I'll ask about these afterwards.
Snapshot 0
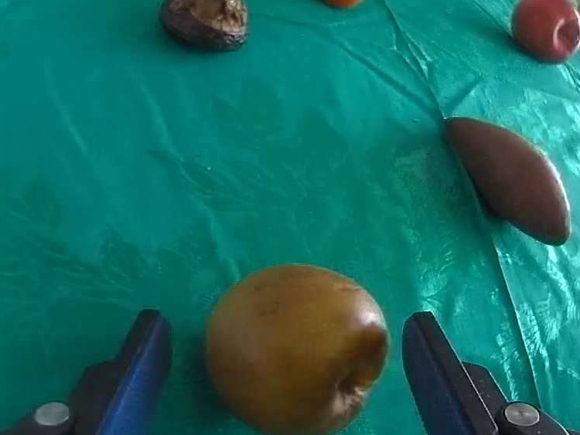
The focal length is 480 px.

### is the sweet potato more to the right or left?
Right

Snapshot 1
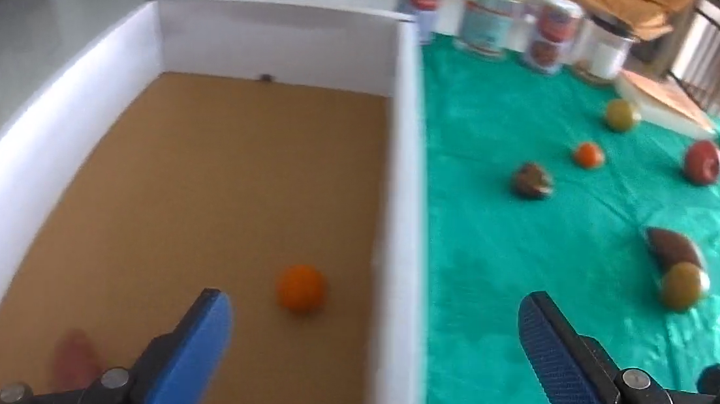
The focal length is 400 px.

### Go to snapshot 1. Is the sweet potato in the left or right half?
Left

